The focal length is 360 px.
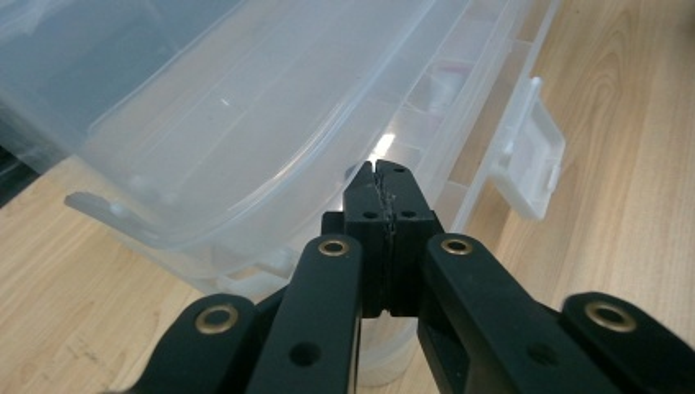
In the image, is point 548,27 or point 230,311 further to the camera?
point 548,27

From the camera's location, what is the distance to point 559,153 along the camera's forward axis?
23.5 centimetres

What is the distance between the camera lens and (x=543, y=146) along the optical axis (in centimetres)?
23.0

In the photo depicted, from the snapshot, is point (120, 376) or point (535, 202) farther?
point (120, 376)

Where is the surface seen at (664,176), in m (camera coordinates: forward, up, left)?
(0.263, 0.016, -0.237)

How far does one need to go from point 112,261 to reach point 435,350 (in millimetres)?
315

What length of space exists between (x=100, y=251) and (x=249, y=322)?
1.055 feet

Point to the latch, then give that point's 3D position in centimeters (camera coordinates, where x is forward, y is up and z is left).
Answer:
(531, 155), at (22.5, 2.7, -11.7)

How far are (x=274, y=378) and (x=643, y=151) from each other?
0.341 m

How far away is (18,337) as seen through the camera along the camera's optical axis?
0.275 metres

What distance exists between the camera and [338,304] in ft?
0.200

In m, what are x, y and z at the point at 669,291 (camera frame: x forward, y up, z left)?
(0.219, -0.058, -0.200)

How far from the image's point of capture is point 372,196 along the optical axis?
0.099m

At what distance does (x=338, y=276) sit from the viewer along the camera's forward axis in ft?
0.224

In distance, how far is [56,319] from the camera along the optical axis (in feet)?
0.913

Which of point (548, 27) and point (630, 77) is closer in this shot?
point (630, 77)

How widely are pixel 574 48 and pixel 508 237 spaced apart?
0.787 ft

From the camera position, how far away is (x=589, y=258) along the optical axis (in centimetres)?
23.8
